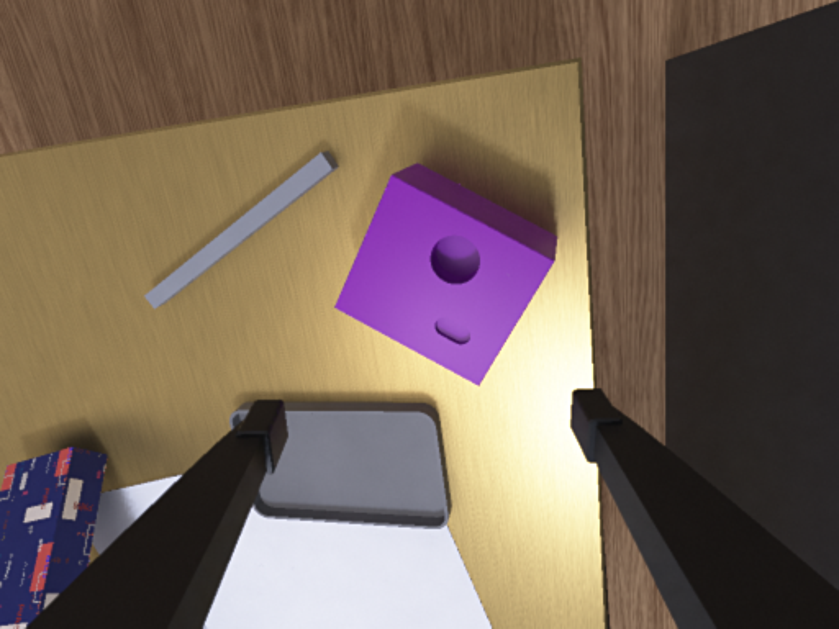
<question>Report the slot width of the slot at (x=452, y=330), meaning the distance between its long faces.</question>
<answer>0.4 inches</answer>
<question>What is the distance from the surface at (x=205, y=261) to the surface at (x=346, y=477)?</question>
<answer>6.8 inches</answer>
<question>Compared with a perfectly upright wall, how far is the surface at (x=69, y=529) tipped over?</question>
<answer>0 degrees</answer>
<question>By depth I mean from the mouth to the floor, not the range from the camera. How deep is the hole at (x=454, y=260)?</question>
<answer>0.6 inches</answer>
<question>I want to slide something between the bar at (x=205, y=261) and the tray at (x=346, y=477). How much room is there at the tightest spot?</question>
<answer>3.4 inches</answer>
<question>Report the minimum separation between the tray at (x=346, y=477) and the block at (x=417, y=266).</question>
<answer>2.1 inches</answer>
